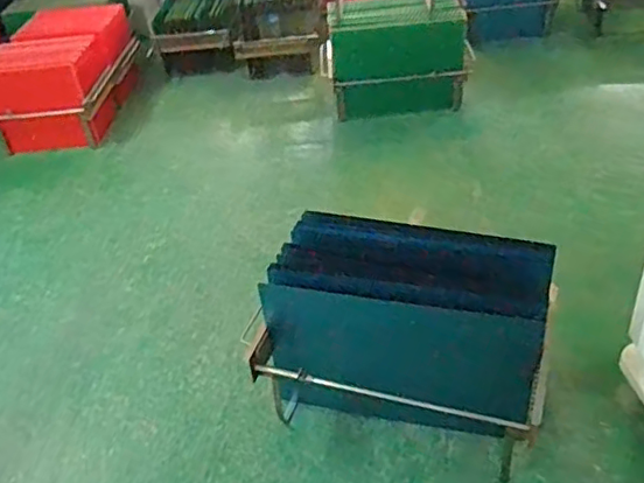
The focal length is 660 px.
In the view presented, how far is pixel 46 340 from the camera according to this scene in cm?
214.3

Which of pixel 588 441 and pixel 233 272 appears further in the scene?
pixel 233 272

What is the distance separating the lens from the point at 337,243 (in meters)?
1.708

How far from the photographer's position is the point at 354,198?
8.676 feet

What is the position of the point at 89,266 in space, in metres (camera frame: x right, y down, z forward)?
(-0.898, 0.097, 2.501)

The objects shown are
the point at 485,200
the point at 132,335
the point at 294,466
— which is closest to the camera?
the point at 294,466

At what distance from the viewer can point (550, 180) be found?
272.2cm

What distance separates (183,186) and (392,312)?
4.789 feet

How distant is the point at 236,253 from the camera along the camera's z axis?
241.7 centimetres

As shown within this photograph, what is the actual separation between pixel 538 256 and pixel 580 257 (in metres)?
0.732

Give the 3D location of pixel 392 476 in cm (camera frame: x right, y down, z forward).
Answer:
(17.3, 58.0, 164.4)

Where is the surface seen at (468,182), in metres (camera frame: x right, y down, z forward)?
(0.606, -0.245, 2.739)

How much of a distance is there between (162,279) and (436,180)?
3.935 feet

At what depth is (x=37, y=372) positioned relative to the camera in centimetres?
200.8

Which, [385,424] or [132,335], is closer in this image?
[385,424]

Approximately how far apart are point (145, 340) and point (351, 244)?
823 mm

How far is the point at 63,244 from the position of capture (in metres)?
2.653

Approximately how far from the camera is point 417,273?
5.676ft

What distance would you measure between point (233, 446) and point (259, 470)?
102 millimetres

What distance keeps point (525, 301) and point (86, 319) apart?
1.439 metres

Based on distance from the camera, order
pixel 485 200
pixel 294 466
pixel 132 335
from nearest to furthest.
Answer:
pixel 294 466 → pixel 132 335 → pixel 485 200

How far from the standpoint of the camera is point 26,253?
2604mm

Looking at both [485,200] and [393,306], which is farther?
[485,200]
